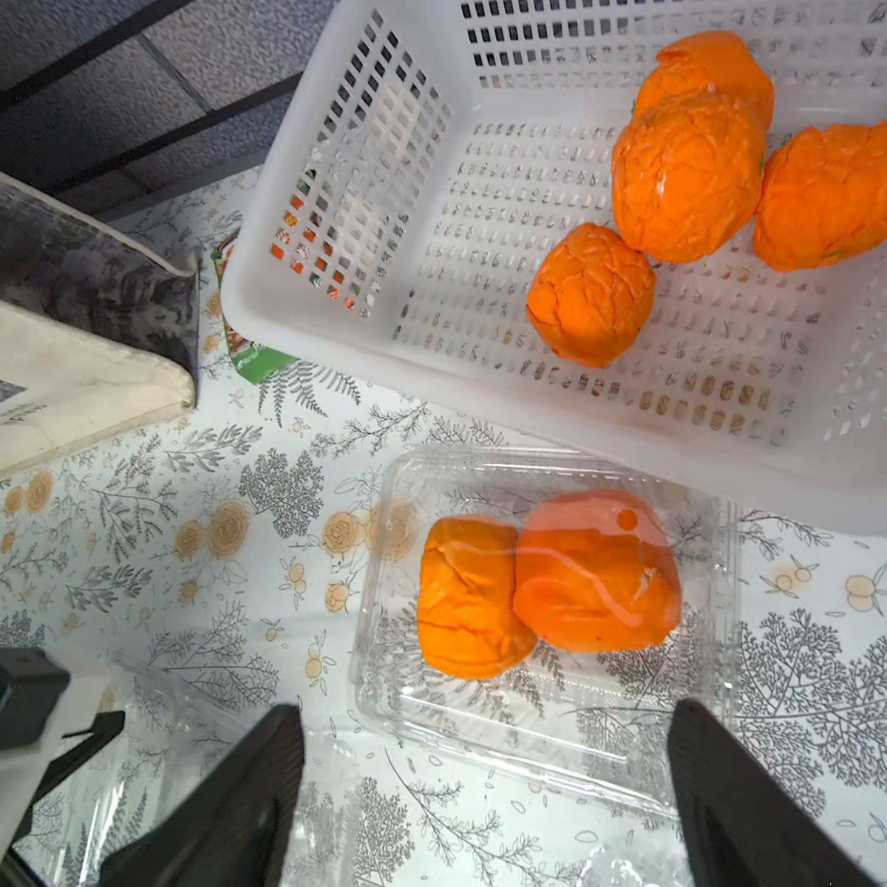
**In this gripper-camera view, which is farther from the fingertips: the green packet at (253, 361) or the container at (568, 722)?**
the green packet

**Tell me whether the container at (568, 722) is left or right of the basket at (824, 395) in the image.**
left

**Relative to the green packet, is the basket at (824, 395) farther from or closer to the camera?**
closer

